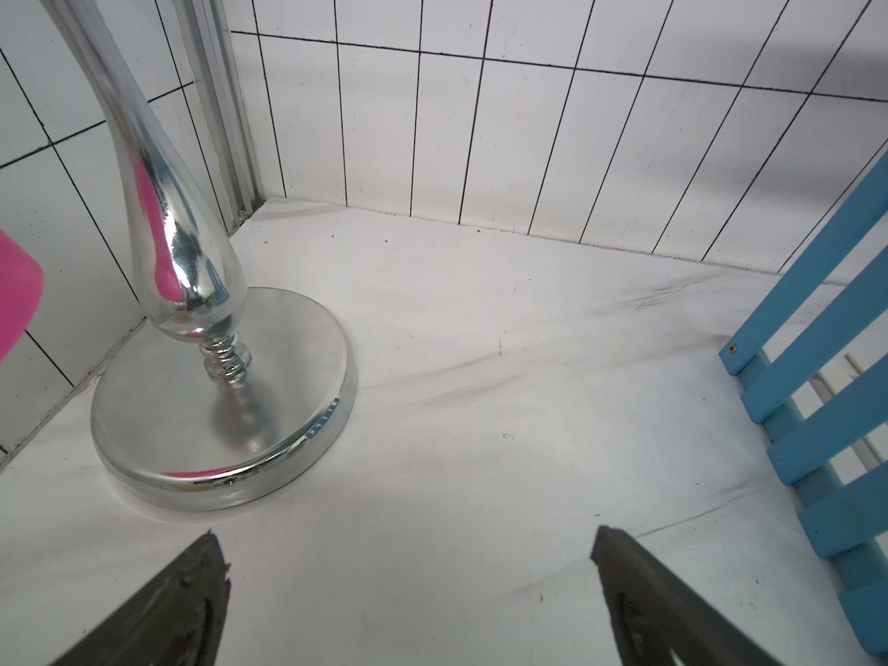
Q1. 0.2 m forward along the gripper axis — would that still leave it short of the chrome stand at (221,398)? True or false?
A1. false

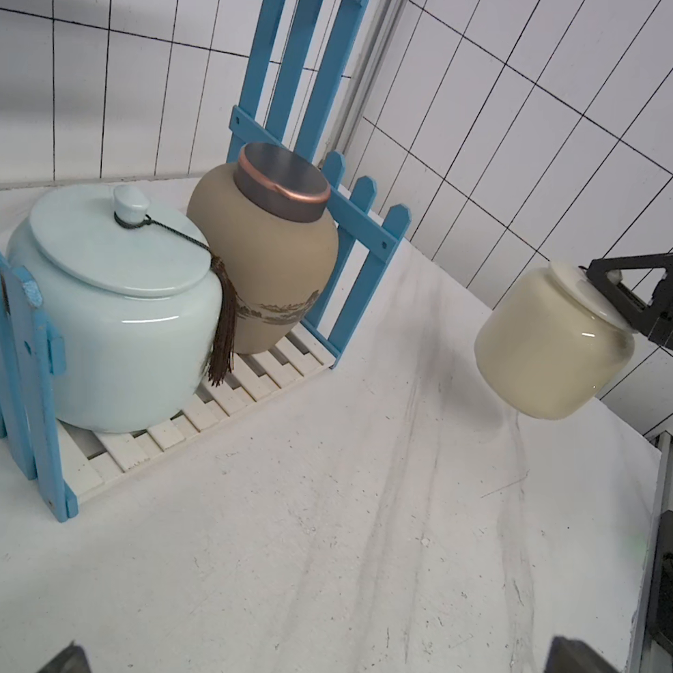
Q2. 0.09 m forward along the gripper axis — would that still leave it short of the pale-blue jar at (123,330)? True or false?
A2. true

